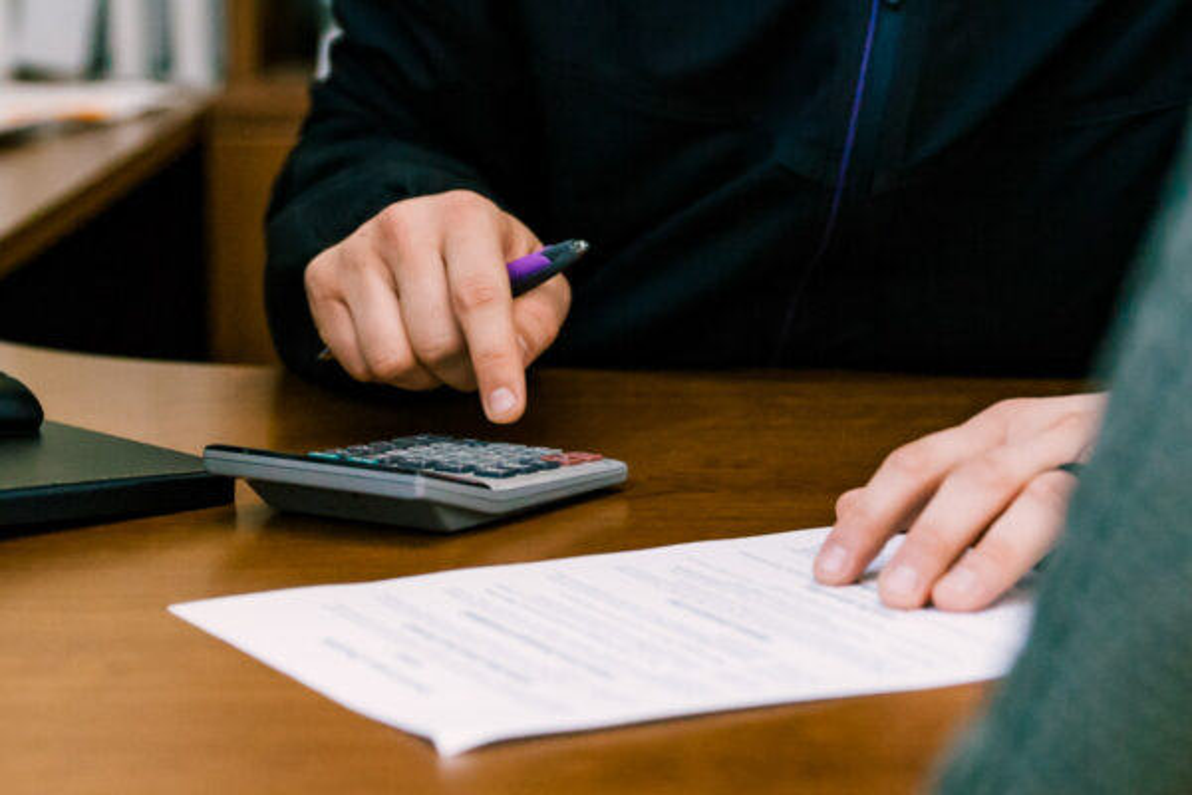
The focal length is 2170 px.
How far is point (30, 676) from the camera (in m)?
0.662
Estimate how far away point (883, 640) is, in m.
0.690
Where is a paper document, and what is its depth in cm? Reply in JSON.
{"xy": [606, 642], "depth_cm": 67.7}
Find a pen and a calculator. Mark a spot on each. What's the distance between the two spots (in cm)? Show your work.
Pen: pixel (529, 271), depth ≈ 98.3 cm
Calculator: pixel (418, 477), depth ≈ 79.8 cm
Difference in the image plane ≈ 9.4 cm
Depth difference = 98.3 - 79.8 = 18.5 cm
Distance = sqrt(difference in the image plane^2 + depth difference^2) = sqrt(9.4^2 + 18.5^2) = 20.8 cm
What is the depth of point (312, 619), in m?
0.705
